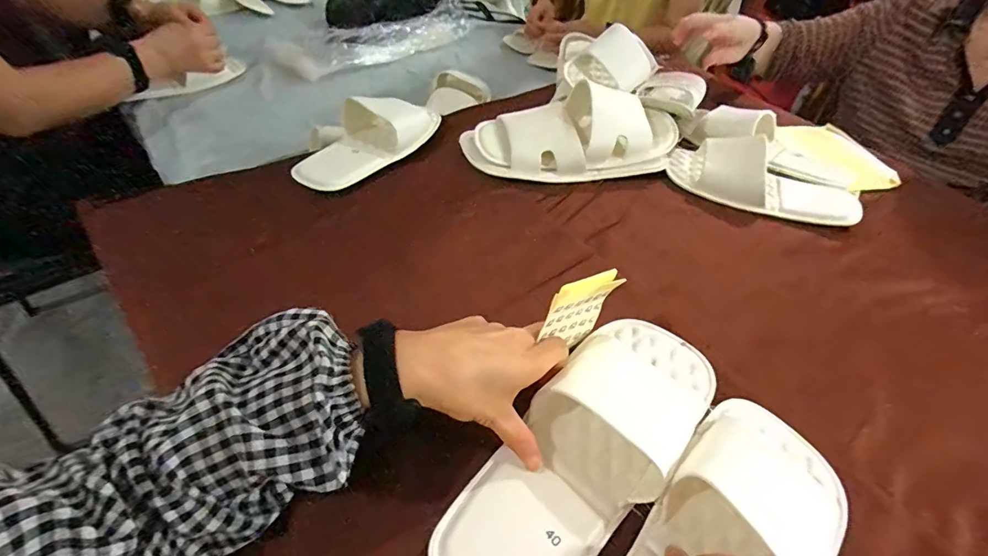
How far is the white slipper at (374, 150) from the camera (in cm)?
56.8
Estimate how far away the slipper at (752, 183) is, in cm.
57.6
